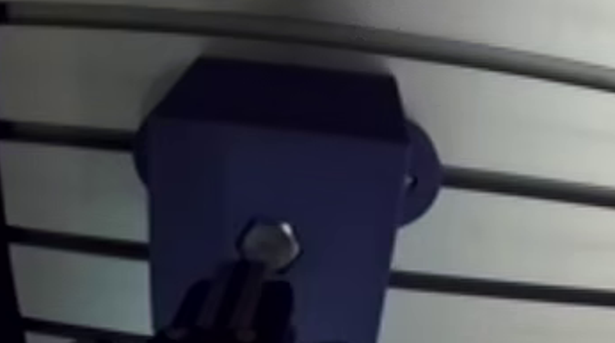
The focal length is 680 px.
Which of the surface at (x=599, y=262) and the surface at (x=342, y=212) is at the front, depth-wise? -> the surface at (x=342, y=212)
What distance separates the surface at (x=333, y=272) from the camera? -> 20 cm
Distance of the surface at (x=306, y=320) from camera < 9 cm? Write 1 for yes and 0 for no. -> 0
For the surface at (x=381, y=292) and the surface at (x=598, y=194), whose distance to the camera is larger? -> the surface at (x=598, y=194)
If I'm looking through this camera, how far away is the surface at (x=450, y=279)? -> 29 cm
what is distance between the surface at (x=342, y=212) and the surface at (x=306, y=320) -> 4 cm
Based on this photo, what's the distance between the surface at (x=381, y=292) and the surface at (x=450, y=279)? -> 10 cm
